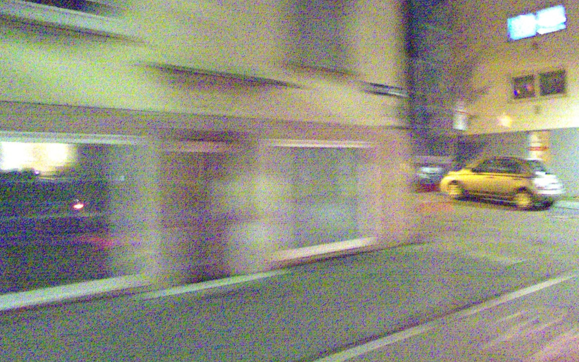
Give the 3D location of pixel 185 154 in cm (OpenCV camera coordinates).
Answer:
(-136, -35, 631)

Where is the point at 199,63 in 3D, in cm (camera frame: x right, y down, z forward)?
(-112, -141, 587)

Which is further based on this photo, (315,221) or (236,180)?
(315,221)

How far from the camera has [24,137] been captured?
15.9 ft

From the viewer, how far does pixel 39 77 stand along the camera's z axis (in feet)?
16.2

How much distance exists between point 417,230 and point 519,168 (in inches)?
313

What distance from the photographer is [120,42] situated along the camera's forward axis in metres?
5.36

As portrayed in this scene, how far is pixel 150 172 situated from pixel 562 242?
7025mm

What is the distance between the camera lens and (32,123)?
15.9ft

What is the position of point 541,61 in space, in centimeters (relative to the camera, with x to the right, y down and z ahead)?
(1154, -524, 2004)

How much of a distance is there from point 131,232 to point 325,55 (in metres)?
3.75

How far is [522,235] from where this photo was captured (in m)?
8.85

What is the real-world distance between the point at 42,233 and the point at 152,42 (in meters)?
2.32

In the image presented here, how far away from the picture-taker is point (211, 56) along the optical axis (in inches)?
236

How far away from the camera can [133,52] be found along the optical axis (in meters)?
5.44

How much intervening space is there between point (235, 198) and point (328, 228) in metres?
1.51

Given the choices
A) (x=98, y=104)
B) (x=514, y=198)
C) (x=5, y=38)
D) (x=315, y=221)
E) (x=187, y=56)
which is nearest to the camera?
(x=5, y=38)

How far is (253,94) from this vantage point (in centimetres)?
633

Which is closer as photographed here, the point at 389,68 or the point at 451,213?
the point at 389,68

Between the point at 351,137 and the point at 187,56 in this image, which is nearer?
the point at 187,56

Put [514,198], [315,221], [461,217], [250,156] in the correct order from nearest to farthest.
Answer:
[250,156], [315,221], [461,217], [514,198]

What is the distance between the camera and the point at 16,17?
474 cm

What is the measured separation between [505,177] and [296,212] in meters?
9.34
